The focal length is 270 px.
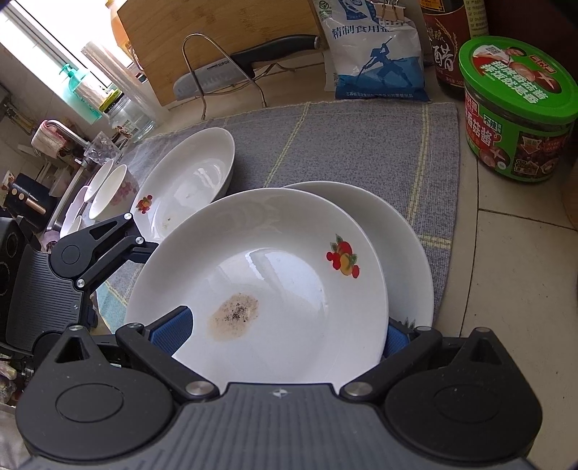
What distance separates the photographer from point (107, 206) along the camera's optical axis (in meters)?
0.353

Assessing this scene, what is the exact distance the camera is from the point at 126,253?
196 mm

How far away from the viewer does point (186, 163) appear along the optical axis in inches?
14.00

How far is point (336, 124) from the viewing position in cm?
26.1

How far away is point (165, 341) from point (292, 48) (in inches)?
13.04

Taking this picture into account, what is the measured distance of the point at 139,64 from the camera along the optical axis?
1.274 ft

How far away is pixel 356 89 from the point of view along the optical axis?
252mm

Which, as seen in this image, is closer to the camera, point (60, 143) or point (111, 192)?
point (111, 192)

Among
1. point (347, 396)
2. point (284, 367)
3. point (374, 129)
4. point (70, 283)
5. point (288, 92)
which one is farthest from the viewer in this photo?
point (288, 92)

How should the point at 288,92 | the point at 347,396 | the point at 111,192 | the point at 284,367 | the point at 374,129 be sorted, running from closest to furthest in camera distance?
the point at 347,396 → the point at 284,367 → the point at 374,129 → the point at 288,92 → the point at 111,192

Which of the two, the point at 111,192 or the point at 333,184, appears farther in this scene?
the point at 111,192

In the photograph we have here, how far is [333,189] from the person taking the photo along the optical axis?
170mm

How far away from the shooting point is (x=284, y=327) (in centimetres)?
15.3

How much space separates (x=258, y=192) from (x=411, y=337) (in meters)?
0.125

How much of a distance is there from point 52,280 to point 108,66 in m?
0.537

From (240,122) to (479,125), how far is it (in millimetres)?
313

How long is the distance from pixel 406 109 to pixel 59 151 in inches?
41.17

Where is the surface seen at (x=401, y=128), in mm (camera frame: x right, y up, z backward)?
(116, 113, -218)

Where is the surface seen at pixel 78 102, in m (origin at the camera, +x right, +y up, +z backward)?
(-0.797, 0.574, -0.729)

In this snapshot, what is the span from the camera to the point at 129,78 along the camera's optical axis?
1.484 ft

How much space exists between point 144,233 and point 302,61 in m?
0.356

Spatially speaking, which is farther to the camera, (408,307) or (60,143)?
(60,143)

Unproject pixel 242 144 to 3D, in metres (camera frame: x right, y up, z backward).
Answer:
(-0.047, 0.132, -0.328)
